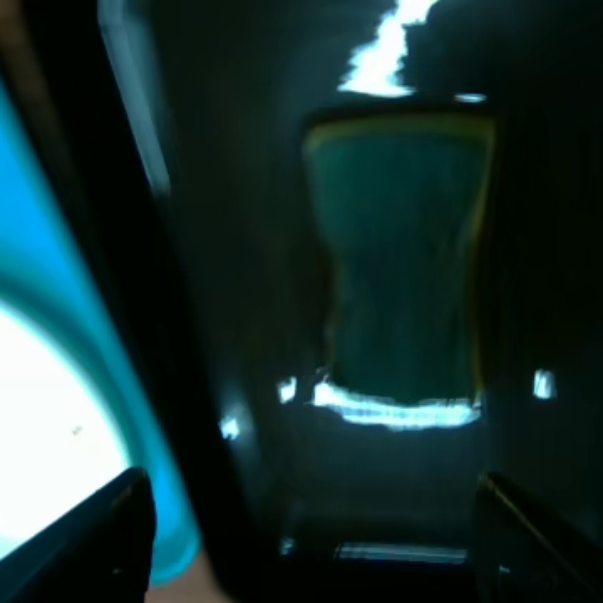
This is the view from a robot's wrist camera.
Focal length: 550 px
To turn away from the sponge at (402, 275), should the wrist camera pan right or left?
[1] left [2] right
[1] left
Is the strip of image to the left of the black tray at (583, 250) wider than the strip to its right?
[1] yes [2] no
[1] yes
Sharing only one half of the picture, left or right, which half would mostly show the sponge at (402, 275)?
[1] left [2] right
[2] right
